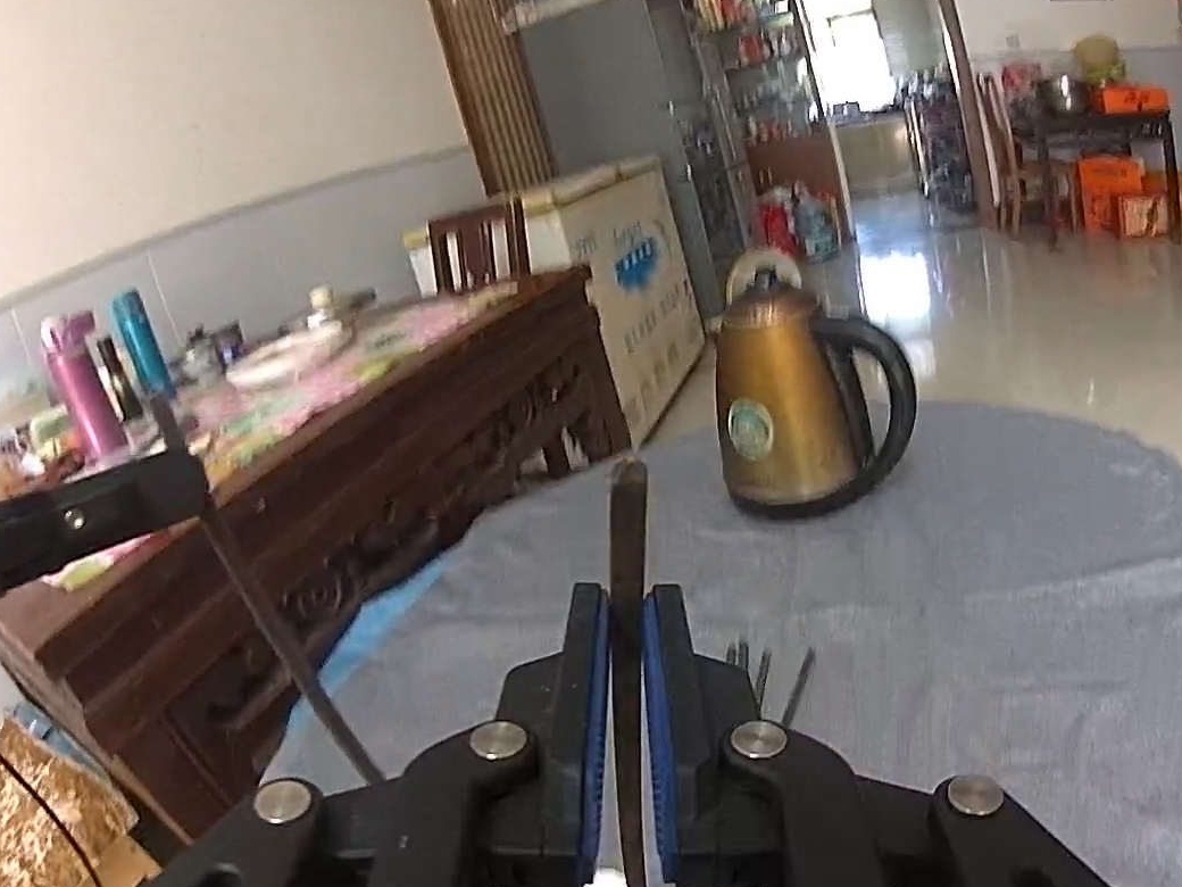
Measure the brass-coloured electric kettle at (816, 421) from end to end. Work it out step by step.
True size: about 20.4 cm
Endpoints: (816, 299), (816, 514)
Apparent size = 514 - 299 = 215 px
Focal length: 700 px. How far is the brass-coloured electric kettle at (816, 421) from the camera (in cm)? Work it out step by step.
Distance = focal length * true size / apparent size = 700 * 20.4 / 215 = 66.4 cm
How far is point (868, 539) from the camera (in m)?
0.603
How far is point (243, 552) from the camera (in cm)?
56.3
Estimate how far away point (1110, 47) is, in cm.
308.6
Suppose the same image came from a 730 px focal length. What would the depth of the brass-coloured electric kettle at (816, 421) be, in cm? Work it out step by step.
Distance = focal length * true size / apparent size = 730 * 20.4 / 215 = 69.3 cm
